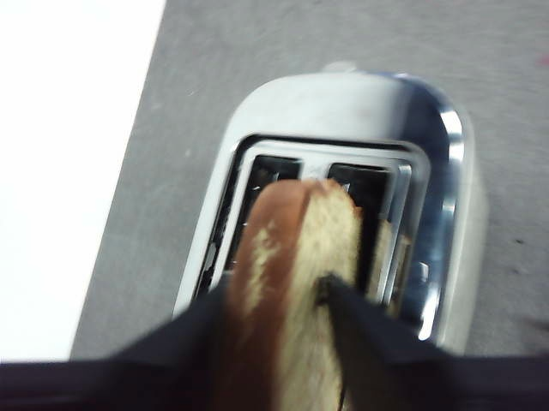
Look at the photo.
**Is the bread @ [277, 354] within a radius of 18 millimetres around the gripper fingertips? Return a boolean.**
false

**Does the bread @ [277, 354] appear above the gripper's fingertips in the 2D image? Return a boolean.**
false

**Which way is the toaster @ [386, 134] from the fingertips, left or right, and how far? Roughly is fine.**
6 centimetres right

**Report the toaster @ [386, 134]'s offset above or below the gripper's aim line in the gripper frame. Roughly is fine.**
3 centimetres up

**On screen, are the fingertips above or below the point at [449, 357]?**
above

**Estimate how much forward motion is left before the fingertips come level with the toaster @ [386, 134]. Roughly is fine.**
approximately 9 centimetres

